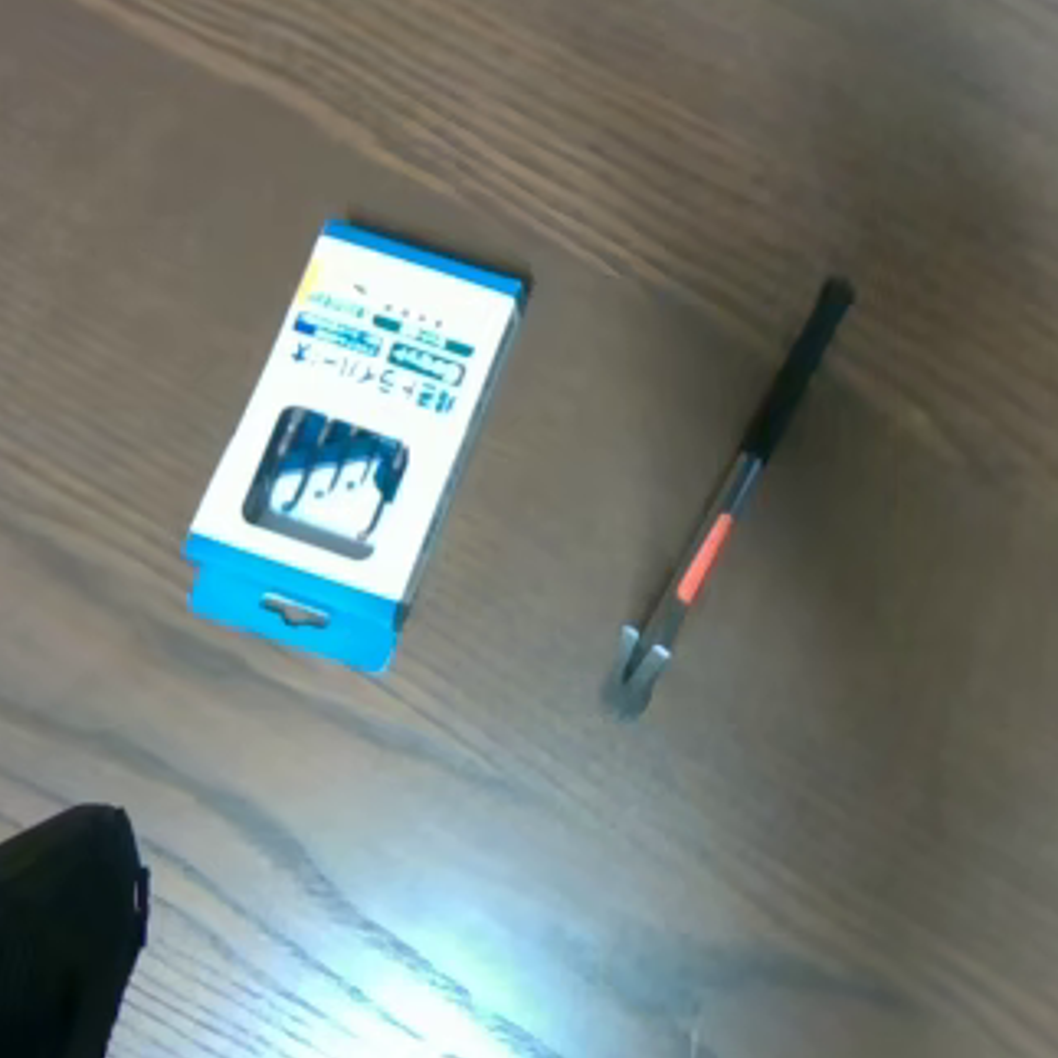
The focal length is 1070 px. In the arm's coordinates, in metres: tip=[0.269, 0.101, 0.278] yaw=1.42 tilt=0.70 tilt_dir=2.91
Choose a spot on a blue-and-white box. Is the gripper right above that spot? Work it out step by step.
Blue-and-white box: pixel (319, 519)
Spot straight below the gripper: (608, 761)
Offset right in the image ≈ -0.104 m
Offset up in the image ≈ 0.082 m
Image right, in the arm's axes = (cos(yaw), sin(yaw)) = (cos(1.42), sin(1.42)) = (0.150, 0.989)
Image up, in the arm's axes = (-sin(yaw), cos(yaw)) = (-0.989, 0.150)
Move = offset right × image right + offset up × image up = -0.104 × (0.150, 0.989) + 0.082 × (-0.989, 0.150) = (-0.097, -0.091) m
New position = tip + move = (0.269, 0.101) + (-0.097, -0.091) = (0.172, 0.010) m
Length of the move = √((-0.097)² + (-0.091)²) = 0.133 m
Lined up (within 0.02 m)? 0.133 ≥ 0.02, so no
